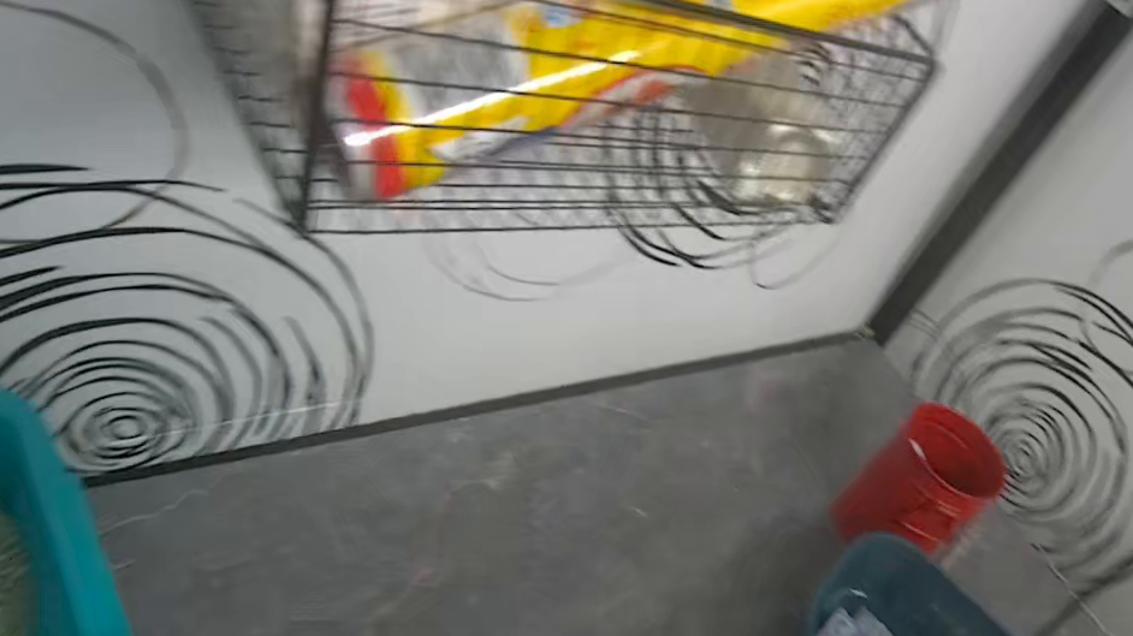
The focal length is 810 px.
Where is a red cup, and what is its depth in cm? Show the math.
Location: (927, 483)
Edge pixels: (878, 453), (960, 527)
Size in the image = √((960 - 878)² + (527 - 453)²) = 110 px
True size ≈ 8.4 cm
Distance = focal length · true size / size in the image = 810 · 8.4 / 110 = 61.9 cm
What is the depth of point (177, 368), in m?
0.494
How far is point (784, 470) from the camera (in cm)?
73.7
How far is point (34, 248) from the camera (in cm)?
40.1
